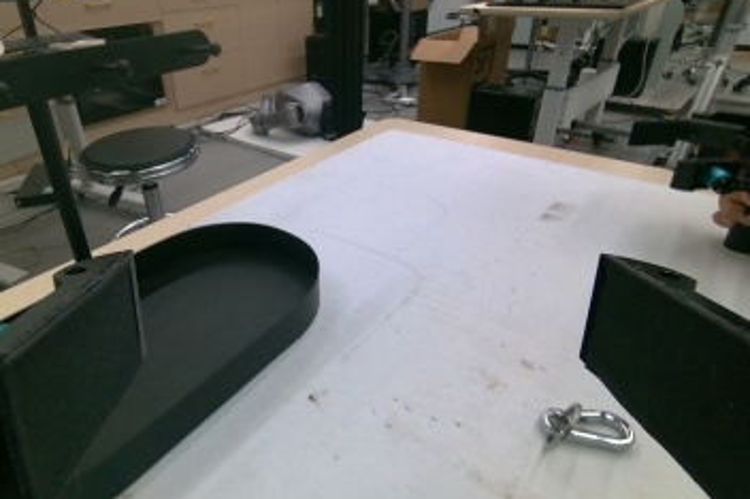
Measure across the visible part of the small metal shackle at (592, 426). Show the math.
Physical size: about 5.0 cm
Endpoints: (541, 421), (632, 430)
Size in pixels = sqrt((632 - 541)^2 + (430 - 421)^2) = 91 px
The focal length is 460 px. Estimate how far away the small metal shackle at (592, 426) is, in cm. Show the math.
Distance = focal length * physical size / size in pixels = 460 * 5.0 / 91 = 25.3 cm
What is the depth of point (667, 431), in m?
0.073
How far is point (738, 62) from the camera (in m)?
2.690
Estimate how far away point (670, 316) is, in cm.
7.4
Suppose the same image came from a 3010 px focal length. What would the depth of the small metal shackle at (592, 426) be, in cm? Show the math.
Distance = focal length * physical size / size in pixels = 3010 * 5.0 / 91 = 165.4 cm
